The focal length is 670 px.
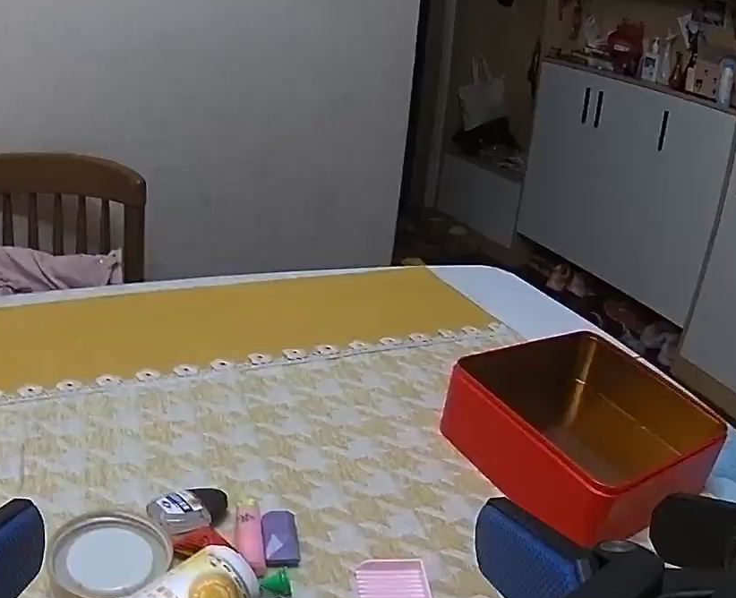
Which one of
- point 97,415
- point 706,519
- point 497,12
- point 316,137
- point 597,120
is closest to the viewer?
point 706,519

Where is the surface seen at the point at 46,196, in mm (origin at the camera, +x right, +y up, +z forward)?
(-614, 208, 1181)

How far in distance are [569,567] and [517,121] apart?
335.2 cm

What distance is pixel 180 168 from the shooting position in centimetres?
136.7

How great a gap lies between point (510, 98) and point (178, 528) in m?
3.203

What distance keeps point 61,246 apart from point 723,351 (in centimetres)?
207.9

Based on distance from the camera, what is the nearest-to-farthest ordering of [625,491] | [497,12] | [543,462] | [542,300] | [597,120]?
[625,491] → [543,462] → [542,300] → [597,120] → [497,12]

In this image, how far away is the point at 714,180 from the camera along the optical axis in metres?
2.073

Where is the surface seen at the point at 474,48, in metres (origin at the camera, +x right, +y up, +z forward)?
(0.568, 1.267, 3.227)

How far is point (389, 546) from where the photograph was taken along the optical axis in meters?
0.422

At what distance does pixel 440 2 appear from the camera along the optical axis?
10.296ft

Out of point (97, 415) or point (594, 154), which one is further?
point (594, 154)

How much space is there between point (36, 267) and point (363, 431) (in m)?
0.770

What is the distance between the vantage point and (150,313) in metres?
0.668

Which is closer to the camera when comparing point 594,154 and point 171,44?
point 171,44

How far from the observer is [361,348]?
0.659 metres

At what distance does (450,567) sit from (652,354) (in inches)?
88.14

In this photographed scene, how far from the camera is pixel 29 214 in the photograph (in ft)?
3.876

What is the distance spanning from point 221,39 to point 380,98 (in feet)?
1.349

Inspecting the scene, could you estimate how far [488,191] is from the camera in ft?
10.410

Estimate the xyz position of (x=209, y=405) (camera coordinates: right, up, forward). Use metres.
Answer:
(-0.130, -0.088, 0.537)

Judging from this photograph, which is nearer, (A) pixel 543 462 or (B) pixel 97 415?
(A) pixel 543 462

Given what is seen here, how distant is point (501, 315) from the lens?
0.786m
